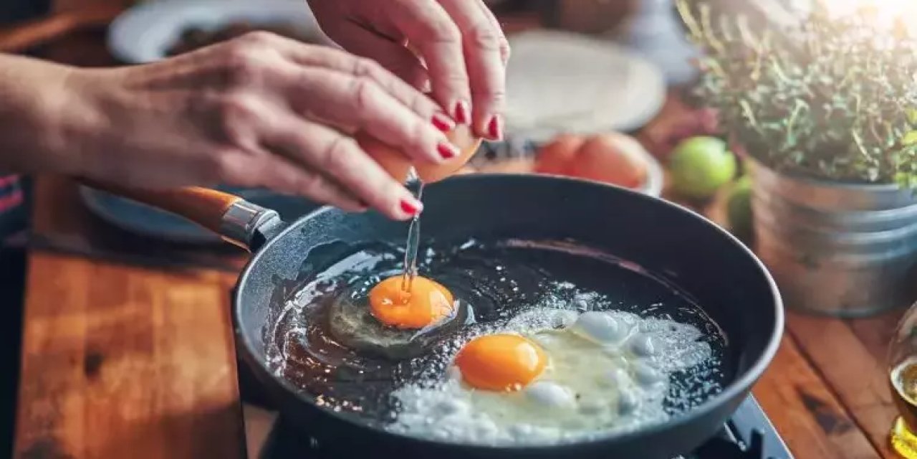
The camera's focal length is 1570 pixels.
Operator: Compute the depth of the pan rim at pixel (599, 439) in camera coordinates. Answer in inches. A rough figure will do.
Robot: roughly 27in
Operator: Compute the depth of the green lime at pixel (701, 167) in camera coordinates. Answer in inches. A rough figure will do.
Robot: roughly 43in
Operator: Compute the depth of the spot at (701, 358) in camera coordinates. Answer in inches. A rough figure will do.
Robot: roughly 32in
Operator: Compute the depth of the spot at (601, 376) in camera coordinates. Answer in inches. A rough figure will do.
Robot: roughly 31in
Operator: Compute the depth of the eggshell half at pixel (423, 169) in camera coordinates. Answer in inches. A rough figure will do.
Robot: roughly 30in
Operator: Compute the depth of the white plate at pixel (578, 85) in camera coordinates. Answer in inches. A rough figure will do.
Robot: roughly 51in
